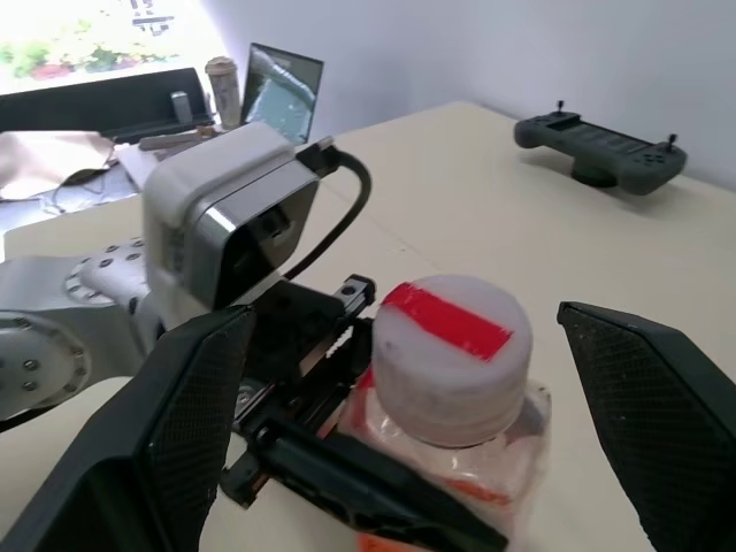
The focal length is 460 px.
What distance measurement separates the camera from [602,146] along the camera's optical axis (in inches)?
21.54

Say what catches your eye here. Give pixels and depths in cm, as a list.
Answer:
- cap (451,355): 10.3 cm

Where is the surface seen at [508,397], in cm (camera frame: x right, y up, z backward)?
(3.4, -2.8, -10.4)

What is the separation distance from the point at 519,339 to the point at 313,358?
8.4 centimetres

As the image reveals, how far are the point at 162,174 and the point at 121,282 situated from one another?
100 millimetres

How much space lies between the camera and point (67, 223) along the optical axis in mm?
576

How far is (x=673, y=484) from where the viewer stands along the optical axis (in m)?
0.067

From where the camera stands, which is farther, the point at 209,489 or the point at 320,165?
the point at 320,165

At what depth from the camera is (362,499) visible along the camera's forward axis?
119 millimetres

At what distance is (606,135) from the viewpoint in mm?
573

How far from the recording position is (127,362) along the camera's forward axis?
221 mm

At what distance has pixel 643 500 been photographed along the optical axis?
0.074 m

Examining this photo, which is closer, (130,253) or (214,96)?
(130,253)

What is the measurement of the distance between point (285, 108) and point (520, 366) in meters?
1.023

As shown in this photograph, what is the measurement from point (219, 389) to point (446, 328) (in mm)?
53

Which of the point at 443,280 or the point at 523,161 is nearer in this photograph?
the point at 443,280

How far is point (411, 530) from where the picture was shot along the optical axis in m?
0.115

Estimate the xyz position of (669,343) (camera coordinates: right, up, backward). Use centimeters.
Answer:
(5.0, -1.1, -7.3)
